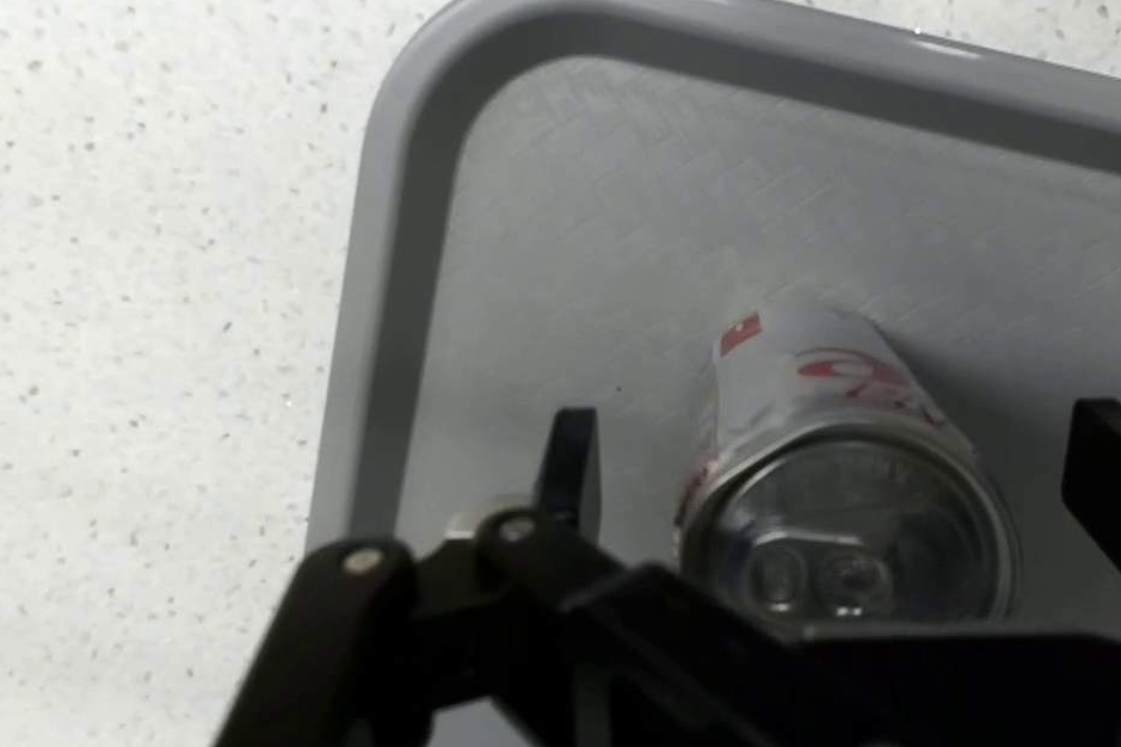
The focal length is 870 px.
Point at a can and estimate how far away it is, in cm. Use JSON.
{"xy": [844, 520], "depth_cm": 13.7}
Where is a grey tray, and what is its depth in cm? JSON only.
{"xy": [669, 148], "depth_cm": 22.9}
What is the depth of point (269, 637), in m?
0.09
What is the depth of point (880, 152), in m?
0.23
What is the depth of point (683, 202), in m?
0.23
